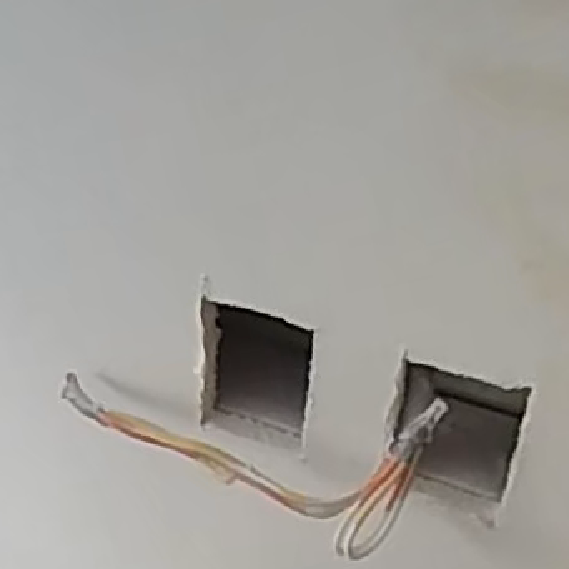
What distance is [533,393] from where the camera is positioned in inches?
16.68

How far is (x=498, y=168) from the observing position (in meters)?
0.392

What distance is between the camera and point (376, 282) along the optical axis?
43.4 centimetres

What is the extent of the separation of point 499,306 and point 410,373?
0.054 metres

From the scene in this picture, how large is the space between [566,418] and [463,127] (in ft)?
0.426

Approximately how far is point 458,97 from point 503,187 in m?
0.039

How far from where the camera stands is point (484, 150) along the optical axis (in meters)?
0.391

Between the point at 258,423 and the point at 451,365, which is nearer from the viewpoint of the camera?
the point at 451,365

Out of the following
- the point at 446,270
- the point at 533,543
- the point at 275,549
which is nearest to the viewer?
the point at 446,270

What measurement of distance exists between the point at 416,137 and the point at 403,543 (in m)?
0.207

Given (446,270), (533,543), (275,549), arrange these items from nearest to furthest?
1. (446,270)
2. (533,543)
3. (275,549)

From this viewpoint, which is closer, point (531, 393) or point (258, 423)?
point (531, 393)

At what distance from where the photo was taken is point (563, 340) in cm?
40.8

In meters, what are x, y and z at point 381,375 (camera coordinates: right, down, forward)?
(0.044, 0.041, 0.448)

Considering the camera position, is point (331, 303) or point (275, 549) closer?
point (331, 303)

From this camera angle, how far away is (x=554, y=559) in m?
0.461

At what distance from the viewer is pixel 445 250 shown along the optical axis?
1.366 feet

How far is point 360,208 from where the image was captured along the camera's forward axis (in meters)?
0.423

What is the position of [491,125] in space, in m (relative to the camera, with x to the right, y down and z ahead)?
(0.076, -0.057, 0.384)

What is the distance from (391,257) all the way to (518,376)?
0.073 m

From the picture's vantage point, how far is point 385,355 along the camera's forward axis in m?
0.443

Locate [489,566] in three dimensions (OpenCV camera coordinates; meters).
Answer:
(0.101, 0.138, 0.479)

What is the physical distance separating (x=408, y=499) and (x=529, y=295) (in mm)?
124
